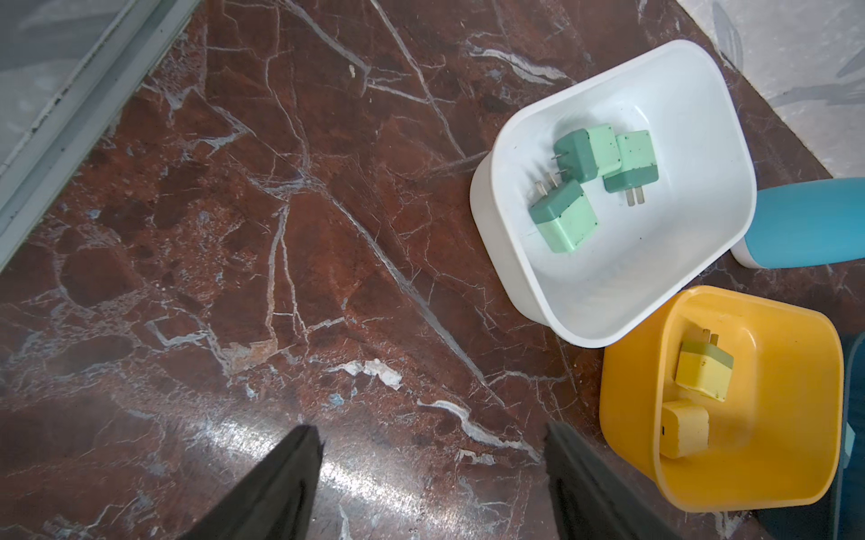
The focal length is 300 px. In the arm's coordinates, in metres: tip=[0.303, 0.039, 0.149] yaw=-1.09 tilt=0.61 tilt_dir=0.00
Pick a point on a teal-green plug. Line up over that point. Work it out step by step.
Teal-green plug: pixel (563, 214)
Spot straight below the gripper: (373, 353)
Gap right in the image ≈ 0.146 m
Gap up in the image ≈ 0.101 m
Image right, in the arm's axes = (cos(yaw), sin(yaw)) = (cos(-1.09), sin(-1.09)) = (0.462, -0.887)
Image up, in the arm's axes = (-sin(yaw), cos(yaw)) = (0.887, 0.462)
Move = gap right · image right + gap up · image up = 0.146 · (0.462, -0.887) + 0.101 · (0.887, 0.462) = (0.157, -0.083) m
Target = tip + move = (0.303, 0.039) + (0.157, -0.083) = (0.460, -0.044) m
Length of the move = √(0.157² + (-0.083)²) = 0.178 m
Lined up already (within 0.02 m)? 0.178 ≥ 0.02, so no
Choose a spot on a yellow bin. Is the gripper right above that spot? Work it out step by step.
Yellow bin: pixel (767, 464)
Spot straight below the gripper: (373, 353)
Gap right in the image ≈ 0.398 m
Gap up in the image ≈ -0.123 m
Image right, in the arm's axes = (cos(yaw), sin(yaw)) = (cos(-1.09), sin(-1.09)) = (0.462, -0.887)
Image up, in the arm's axes = (-sin(yaw), cos(yaw)) = (0.887, 0.462)
Move = gap right · image right + gap up · image up = 0.398 · (0.462, -0.887) + (-0.123) · (0.887, 0.462) = (0.075, -0.410) m
Target = tip + move = (0.303, 0.039) + (0.075, -0.410) = (0.378, -0.371) m
Length of the move = √(0.075² + (-0.410)²) = 0.417 m
Lined up (within 0.02 m)? 0.417 ≥ 0.02, so no
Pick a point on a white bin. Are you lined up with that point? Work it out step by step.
White bin: pixel (590, 291)
Spot straight below the gripper: (373, 353)
Gap right in the image ≈ 0.192 m
Gap up in the image ≈ 0.043 m
Image right, in the arm's axes = (cos(yaw), sin(yaw)) = (cos(-1.09), sin(-1.09)) = (0.462, -0.887)
Image up, in the arm's axes = (-sin(yaw), cos(yaw)) = (0.887, 0.462)
Move = gap right · image right + gap up · image up = 0.192 · (0.462, -0.887) + 0.043 · (0.887, 0.462) = (0.127, -0.150) m
Target = tip + move = (0.303, 0.039) + (0.127, -0.150) = (0.430, -0.111) m
Length of the move = √(0.127² + (-0.150)²) = 0.197 m
Lined up (within 0.02 m)? 0.197 ≥ 0.02, so no
